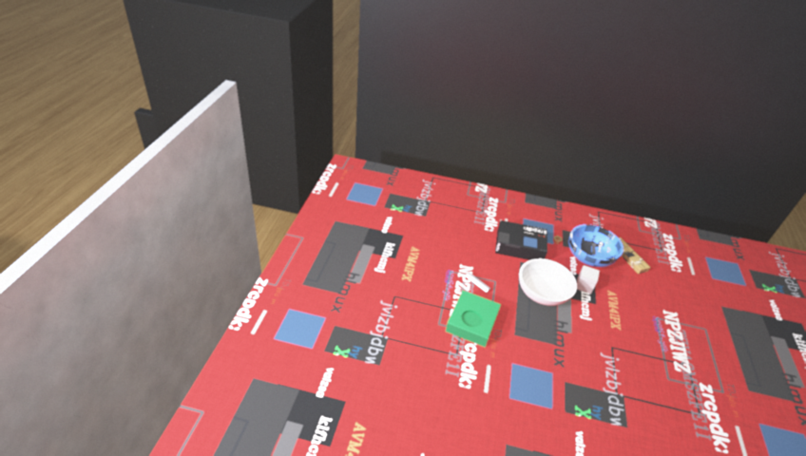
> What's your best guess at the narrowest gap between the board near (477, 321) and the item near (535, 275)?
0.05 metres
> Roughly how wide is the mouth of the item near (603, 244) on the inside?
0.08 metres
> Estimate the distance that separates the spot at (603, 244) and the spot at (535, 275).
0.15 metres
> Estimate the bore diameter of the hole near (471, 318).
0.03 metres
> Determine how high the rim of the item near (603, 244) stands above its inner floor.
0.03 metres
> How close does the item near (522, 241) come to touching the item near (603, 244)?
0.04 metres
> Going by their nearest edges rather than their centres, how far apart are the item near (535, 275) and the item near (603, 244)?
0.05 metres
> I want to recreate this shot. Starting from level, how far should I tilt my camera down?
41°
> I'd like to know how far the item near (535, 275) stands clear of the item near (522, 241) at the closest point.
0.02 metres
